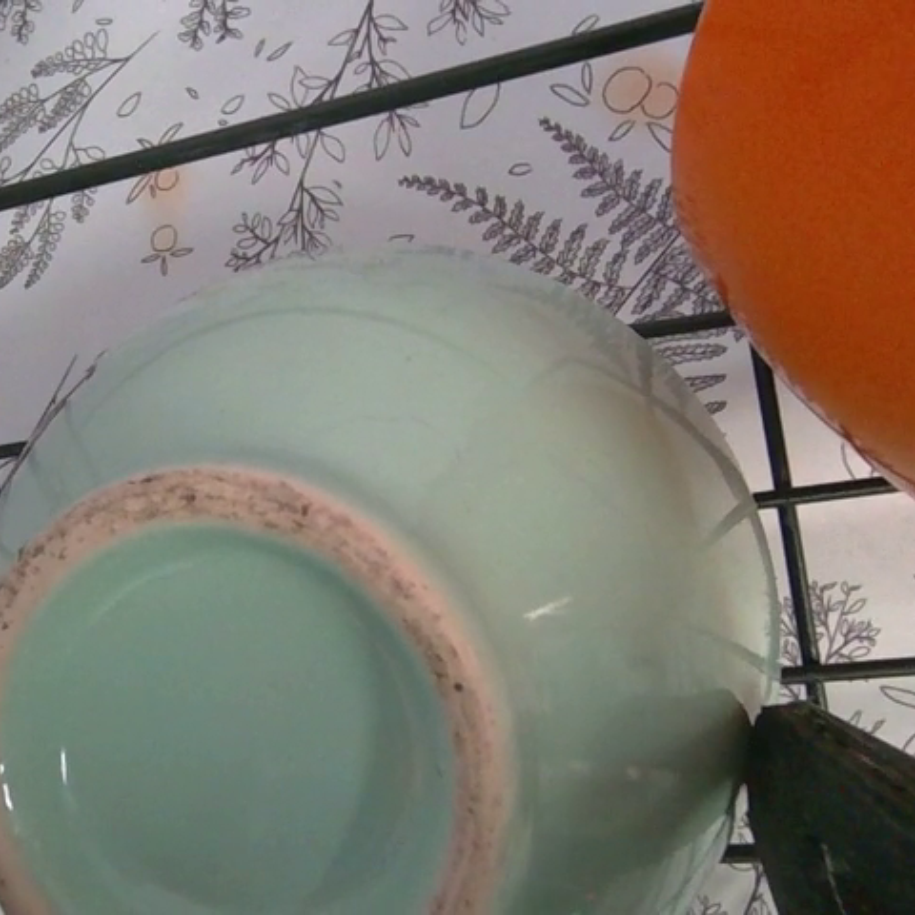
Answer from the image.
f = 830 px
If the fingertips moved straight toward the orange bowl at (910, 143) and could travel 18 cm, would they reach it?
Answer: Yes.
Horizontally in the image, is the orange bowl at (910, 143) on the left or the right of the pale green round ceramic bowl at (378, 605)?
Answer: Right.
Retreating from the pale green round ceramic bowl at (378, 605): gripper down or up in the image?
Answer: Down.
